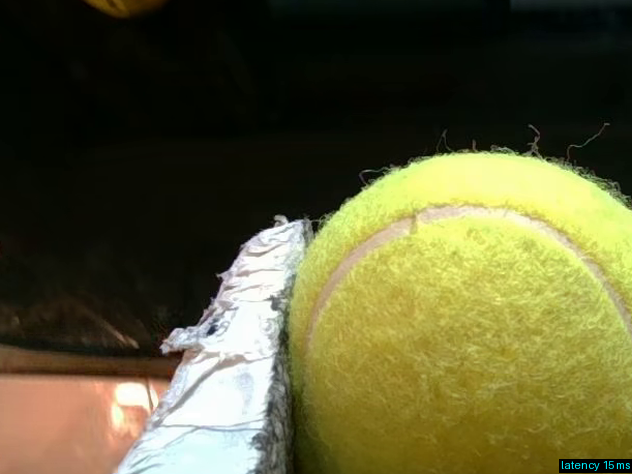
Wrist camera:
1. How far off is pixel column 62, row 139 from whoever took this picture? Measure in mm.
About 355 mm
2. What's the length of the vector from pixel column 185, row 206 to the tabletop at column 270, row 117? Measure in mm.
About 59 mm
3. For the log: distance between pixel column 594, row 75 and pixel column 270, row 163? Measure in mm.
About 158 mm
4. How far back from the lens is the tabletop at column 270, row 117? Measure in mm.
About 334 mm
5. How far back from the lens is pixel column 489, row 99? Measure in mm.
About 311 mm
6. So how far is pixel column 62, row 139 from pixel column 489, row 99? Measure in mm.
About 210 mm
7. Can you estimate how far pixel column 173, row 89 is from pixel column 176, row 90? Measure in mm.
About 2 mm
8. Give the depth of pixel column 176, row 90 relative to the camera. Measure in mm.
About 350 mm
